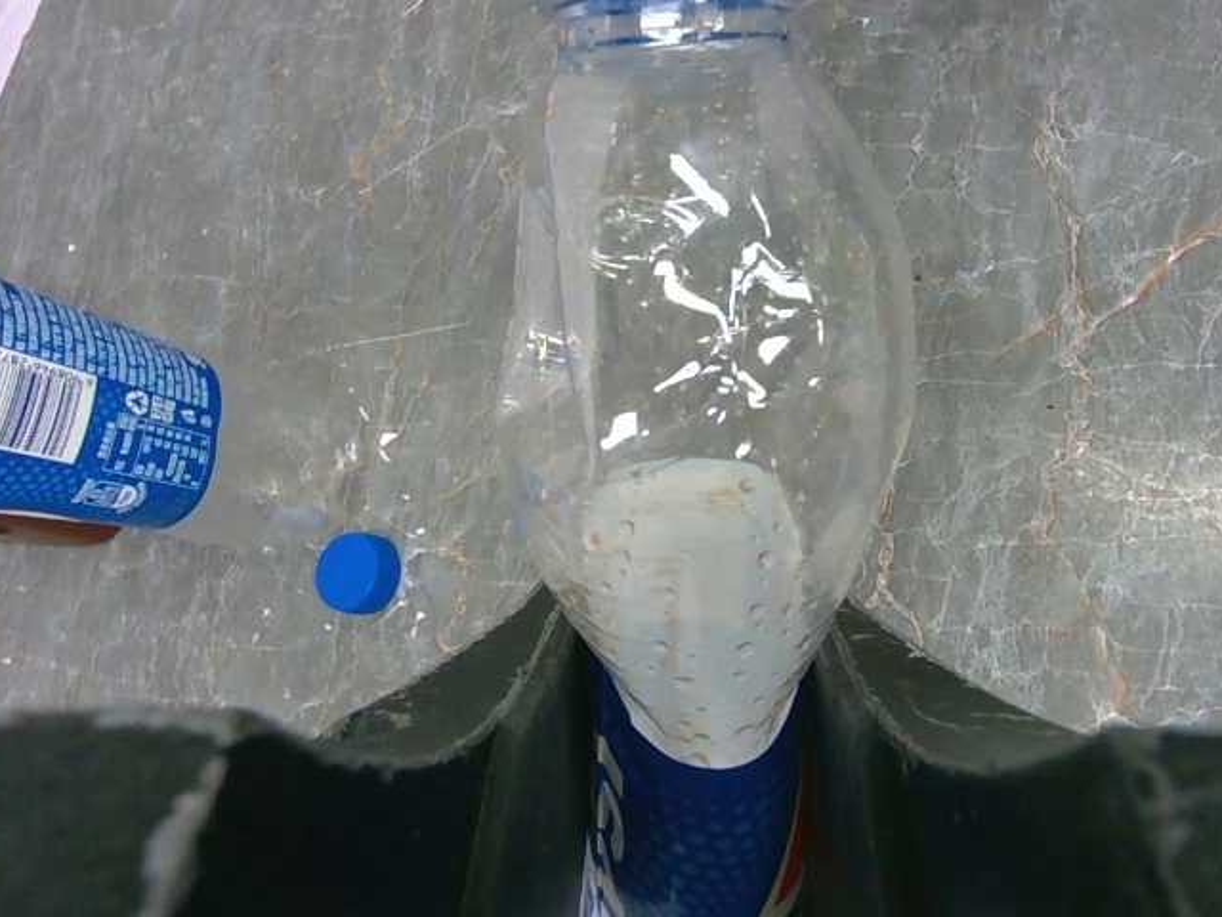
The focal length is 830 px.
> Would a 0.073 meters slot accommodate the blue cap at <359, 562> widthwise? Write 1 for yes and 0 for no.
1
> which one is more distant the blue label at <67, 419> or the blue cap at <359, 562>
blue cap
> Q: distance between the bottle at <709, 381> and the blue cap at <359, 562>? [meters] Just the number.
0.256
